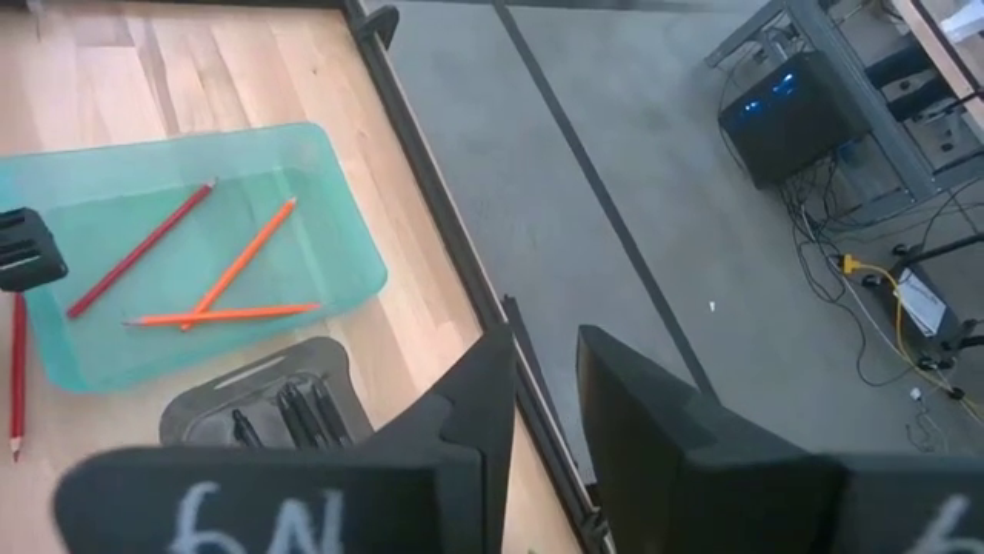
Distance of the teal bin near (93, 347) from the gripper fingertips (millimetres)?
441
